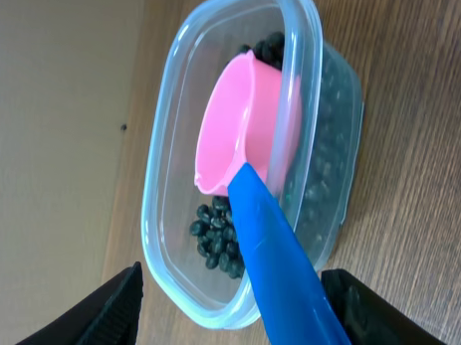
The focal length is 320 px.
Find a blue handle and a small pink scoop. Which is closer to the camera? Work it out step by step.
Blue handle: pixel (298, 316), depth ≈ 7.9 cm
Small pink scoop: pixel (252, 102), depth ≈ 14.0 cm
Compare the depths: 7.9 < 14.0
Closer to the camera: blue handle
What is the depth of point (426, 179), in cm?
14.8
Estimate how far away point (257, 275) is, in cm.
9.6
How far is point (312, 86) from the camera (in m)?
0.119
